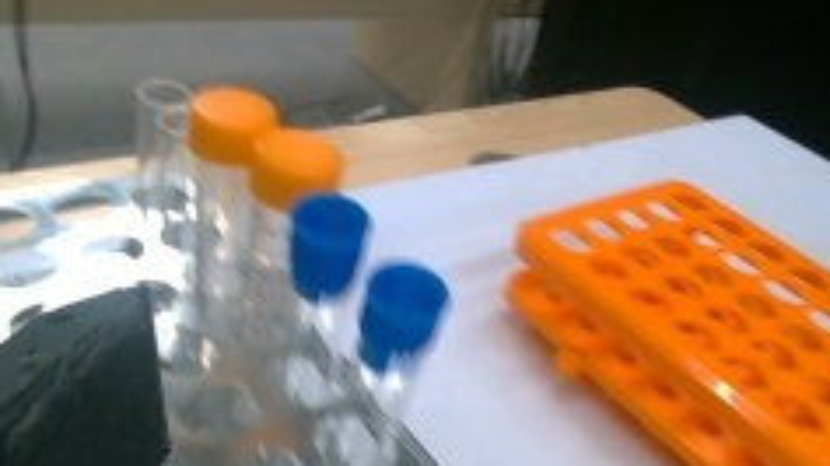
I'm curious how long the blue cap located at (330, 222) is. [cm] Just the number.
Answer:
2.1
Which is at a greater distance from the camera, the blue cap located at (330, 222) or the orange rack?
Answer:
orange rack
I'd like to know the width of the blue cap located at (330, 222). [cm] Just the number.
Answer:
1.4
